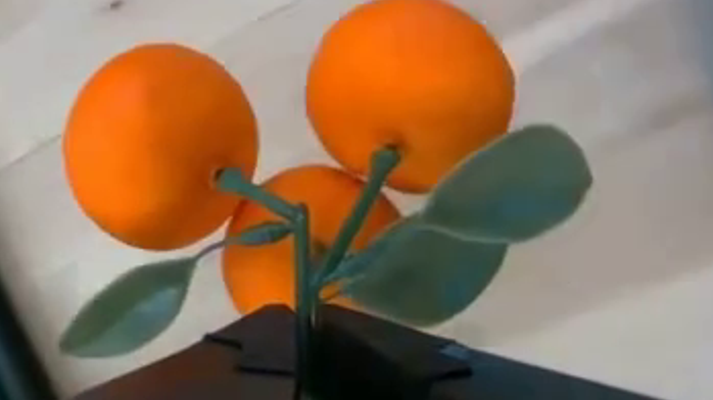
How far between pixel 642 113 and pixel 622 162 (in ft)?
0.050

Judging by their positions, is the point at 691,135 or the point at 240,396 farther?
the point at 691,135

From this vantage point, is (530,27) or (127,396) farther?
(530,27)

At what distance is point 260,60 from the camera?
0.224 metres

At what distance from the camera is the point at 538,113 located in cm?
21.6

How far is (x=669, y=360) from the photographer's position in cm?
21.3

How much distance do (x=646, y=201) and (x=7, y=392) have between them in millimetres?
231

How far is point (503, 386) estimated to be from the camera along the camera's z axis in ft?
0.213

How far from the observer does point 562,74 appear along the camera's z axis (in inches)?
8.45

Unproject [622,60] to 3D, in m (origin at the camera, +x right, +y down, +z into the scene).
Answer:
(0.077, -0.041, 0.213)

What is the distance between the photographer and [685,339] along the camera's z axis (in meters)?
0.212

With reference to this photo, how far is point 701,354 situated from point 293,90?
0.148 metres

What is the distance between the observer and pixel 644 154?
0.213 m

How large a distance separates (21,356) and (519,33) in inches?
8.27

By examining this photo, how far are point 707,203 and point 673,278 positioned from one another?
2.4 cm

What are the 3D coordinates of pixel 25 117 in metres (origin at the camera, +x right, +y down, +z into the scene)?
(-0.123, -0.031, 0.232)

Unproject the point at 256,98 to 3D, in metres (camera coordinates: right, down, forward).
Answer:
(-0.035, -0.034, 0.224)

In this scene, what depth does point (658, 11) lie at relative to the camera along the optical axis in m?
0.212

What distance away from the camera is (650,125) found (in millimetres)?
213

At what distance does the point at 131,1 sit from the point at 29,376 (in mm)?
146
